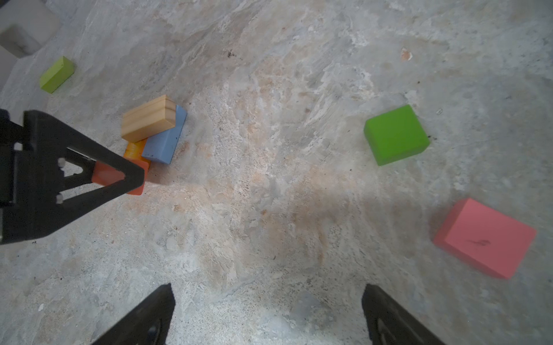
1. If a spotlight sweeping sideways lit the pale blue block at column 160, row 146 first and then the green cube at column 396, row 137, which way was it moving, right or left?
Right.
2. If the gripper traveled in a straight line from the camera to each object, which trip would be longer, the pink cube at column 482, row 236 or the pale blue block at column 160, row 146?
The pale blue block.
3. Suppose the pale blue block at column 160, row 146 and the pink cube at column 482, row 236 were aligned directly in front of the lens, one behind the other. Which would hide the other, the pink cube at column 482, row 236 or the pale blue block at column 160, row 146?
The pink cube.
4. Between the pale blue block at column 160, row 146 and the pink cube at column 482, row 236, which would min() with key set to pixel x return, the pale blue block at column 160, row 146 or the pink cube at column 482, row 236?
The pale blue block.
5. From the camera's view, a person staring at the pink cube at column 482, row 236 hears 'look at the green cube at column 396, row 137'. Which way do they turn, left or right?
Left.
